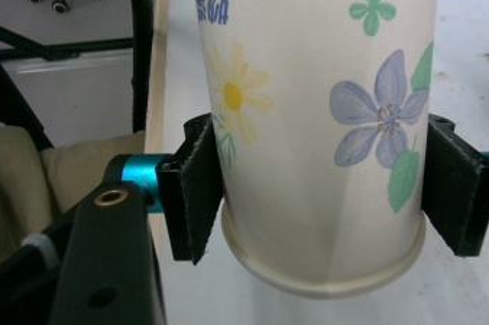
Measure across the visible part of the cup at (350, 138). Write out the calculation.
Actual size ≈ 5.6 cm
Opposite edges: (217, 138), (426, 138)
Size in the image = 426 - 217 = 209 px
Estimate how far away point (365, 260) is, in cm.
8.4
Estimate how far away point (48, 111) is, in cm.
113.6
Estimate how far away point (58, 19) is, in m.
1.535
